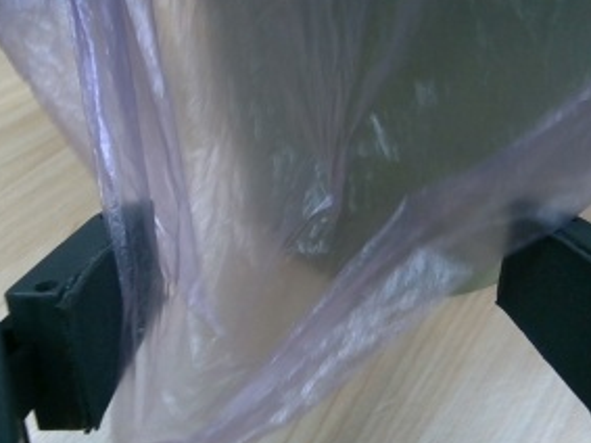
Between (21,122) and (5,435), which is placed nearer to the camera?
(5,435)

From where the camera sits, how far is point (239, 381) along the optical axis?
0.17 m

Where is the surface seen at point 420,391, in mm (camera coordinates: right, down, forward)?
(48, 65, 172)

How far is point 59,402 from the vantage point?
0.07 metres

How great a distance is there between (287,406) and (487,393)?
76 mm

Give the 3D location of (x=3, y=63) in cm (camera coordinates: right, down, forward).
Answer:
(-20.7, -11.2, 31.8)

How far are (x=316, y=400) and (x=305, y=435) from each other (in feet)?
0.04

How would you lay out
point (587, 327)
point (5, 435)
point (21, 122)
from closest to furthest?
point (5, 435) → point (587, 327) → point (21, 122)

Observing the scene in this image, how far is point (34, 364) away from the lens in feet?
0.21

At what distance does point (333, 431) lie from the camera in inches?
6.42

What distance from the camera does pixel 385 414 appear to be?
16.7 centimetres

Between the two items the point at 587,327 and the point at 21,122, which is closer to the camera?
the point at 587,327

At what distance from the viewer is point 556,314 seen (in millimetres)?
78

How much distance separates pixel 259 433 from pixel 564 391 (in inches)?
4.59

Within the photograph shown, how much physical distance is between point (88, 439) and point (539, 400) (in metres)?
0.17

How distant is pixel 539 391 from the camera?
6.77 inches

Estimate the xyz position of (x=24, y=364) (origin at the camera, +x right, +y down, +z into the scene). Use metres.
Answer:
(-0.038, 0.020, 0.062)

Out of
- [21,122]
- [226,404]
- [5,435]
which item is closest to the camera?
[5,435]

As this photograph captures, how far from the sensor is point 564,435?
16.2 centimetres

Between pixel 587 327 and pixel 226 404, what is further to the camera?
pixel 226 404

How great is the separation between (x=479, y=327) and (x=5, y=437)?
179 millimetres

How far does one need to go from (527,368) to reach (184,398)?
0.13 meters

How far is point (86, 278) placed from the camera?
6.6cm
